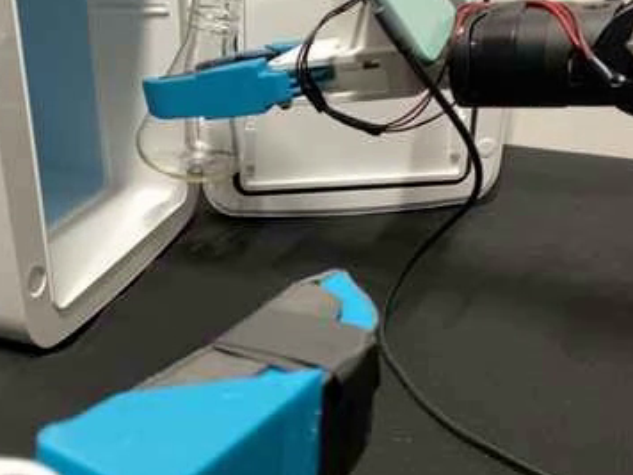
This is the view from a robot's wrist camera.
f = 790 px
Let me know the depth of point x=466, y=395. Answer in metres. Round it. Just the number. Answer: 0.46
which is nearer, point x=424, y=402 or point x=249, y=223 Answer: point x=424, y=402
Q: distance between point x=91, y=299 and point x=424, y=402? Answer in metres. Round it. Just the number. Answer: 0.22
